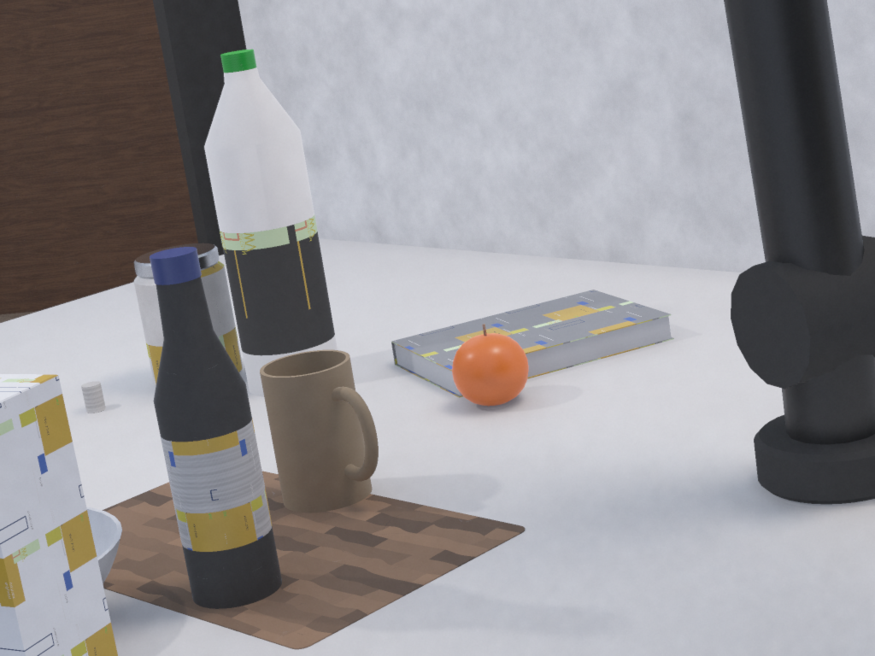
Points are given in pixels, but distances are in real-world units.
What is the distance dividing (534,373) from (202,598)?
48.7 cm

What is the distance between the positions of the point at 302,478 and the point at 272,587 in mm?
147

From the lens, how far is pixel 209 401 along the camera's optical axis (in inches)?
43.06

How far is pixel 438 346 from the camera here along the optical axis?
159.0cm

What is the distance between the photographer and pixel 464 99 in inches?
79.57

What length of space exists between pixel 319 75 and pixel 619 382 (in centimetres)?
87.0

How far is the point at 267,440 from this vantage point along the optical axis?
1.470 m

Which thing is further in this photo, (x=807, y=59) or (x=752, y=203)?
(x=752, y=203)

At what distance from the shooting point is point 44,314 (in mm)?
2097

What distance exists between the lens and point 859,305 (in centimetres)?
112.6

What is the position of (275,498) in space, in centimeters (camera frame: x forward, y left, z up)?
(132.1, 12.3, -12.9)

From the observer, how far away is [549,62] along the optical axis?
6.248 feet

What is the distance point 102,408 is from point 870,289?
78.9 cm

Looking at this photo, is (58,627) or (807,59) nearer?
(58,627)

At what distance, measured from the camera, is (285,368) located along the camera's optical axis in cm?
131.0

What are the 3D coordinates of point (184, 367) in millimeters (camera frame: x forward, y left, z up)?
(1095, 159, -25)

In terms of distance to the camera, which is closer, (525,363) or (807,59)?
(807,59)
